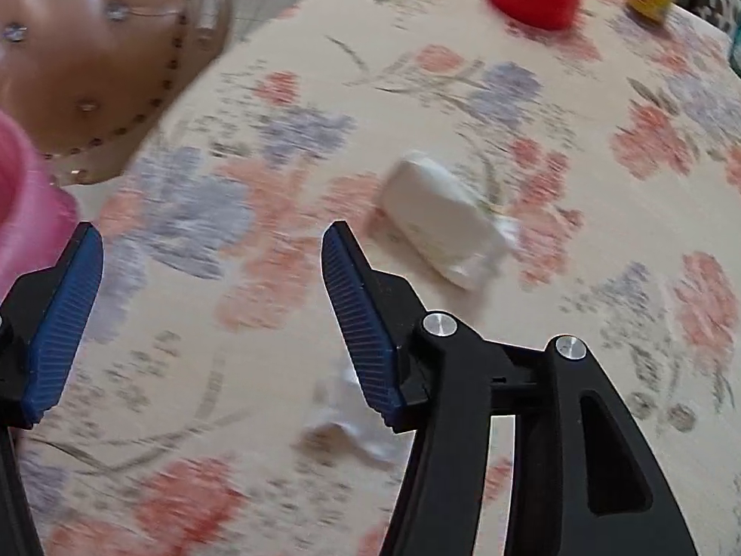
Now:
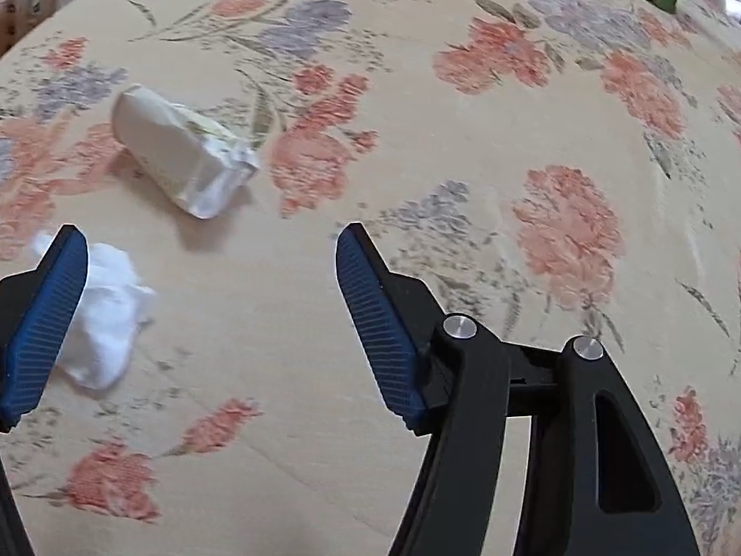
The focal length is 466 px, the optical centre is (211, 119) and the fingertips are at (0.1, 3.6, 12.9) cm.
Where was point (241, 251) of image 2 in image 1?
[497, 322]
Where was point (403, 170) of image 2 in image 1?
[603, 250]
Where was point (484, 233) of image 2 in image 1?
[657, 309]
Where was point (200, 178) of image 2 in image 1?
[486, 255]
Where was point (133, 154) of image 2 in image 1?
[394, 218]
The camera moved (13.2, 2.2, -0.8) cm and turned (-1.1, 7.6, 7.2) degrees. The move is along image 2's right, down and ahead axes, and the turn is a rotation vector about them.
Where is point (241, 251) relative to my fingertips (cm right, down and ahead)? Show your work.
In image 1: (497, 322)
Lens distortion: too large to triangulate
Depth ≈ 24.2 cm
Right of the camera ≈ 1.6 cm
Down from the camera ≈ 7.1 cm
Offset = (right, down, depth) − fingertips = (1.6, 7.1, 24.2) − (0.1, 3.6, 12.9) = (1.5, 3.5, 11.3) cm
Between the fingers? no
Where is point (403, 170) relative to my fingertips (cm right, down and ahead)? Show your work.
In image 1: (603, 250)
Lens distortion: too large to triangulate
Depth ≈ 27.6 cm
Right of the camera ≈ 12.1 cm
Down from the camera ≈ 3.2 cm
Offset = (right, down, depth) − fingertips = (12.1, 3.2, 27.6) − (0.1, 3.6, 12.9) = (12.0, -0.4, 14.7) cm
Between the fingers? no
